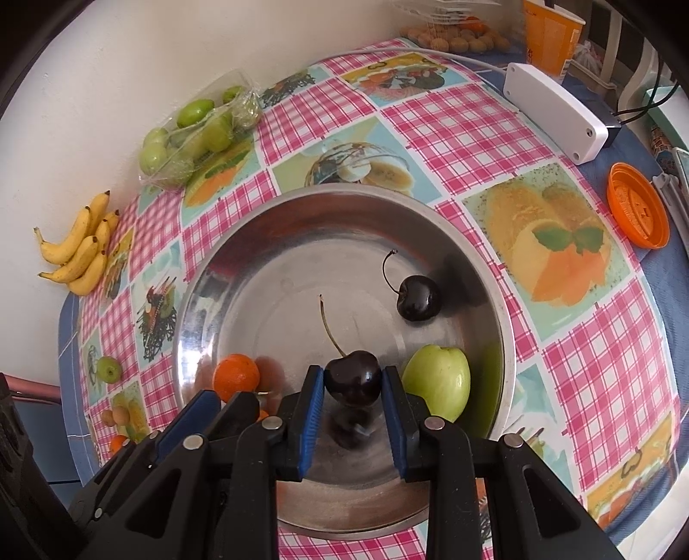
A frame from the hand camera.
Operator: How much is the distance from point (x=294, y=508) to point (x=217, y=448)?
a) 3.1 inches b) 4.5 inches c) 9.5 inches d) 6.6 inches
Robot: b)
Operator: Point (x=394, y=230) is how far from the camera?
a) 4.5 inches b) 9.6 inches c) 14.0 inches d) 6.6 inches
Robot: d)
Operator: What's the range from the camera to point (x=306, y=242)?
a) 7.7 inches b) 2.4 inches c) 4.3 inches d) 1.3 inches
Robot: a)
Operator: How far does the camera sit from point (x=294, y=508)?
a) 9.3 inches b) 5.4 inches
Robot: b)
Operator: So which is further, point (x=205, y=130) or point (x=217, y=448)?
a) point (x=217, y=448) b) point (x=205, y=130)
Robot: b)
Operator: From the camera, how far is point (x=516, y=247)?
a) 3.4 inches b) 6.1 inches
Robot: b)
Operator: What's the z-distance of point (x=368, y=527) from the camera?
a) 4.5 inches b) 2.1 inches c) 3.1 inches
Robot: a)
